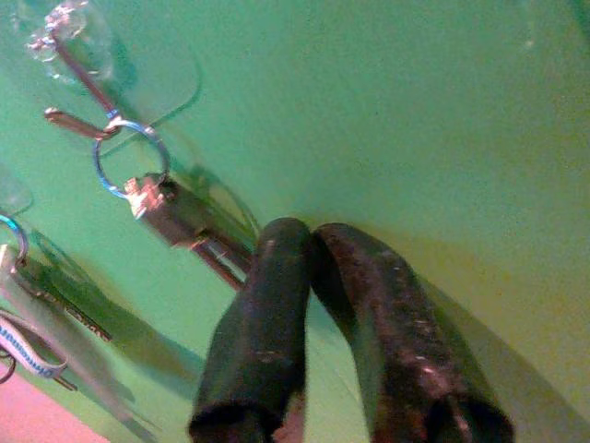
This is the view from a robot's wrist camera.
Is the distance from the camera to the spot at 354,274 smaller than the distance from the camera to the spot at 132,292? (Y/N)
Y
Is the distance from the camera to the spot at 280,338 smaller than the distance from the camera to the spot at 392,158? (Y/N)
Y
Is the distance from the camera to the spot at 205,97 smaller than the distance from the camera to the spot at 144,306? (Y/N)
Y
Say the depth of the spot at 160,116. Use inches. Digits only.
3.7
